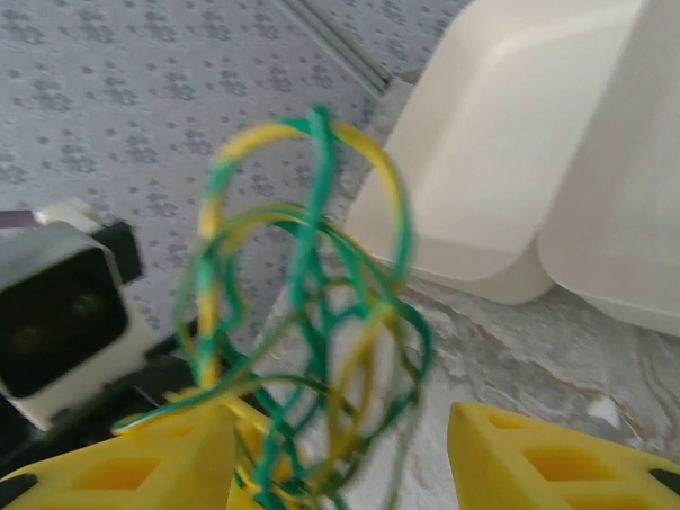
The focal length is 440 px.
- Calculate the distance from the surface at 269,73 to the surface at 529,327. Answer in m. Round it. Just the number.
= 0.60
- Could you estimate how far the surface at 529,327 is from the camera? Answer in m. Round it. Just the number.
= 0.39
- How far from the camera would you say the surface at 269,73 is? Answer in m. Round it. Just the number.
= 0.75
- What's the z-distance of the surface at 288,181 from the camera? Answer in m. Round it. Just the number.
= 0.80
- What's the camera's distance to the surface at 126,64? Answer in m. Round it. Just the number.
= 0.64
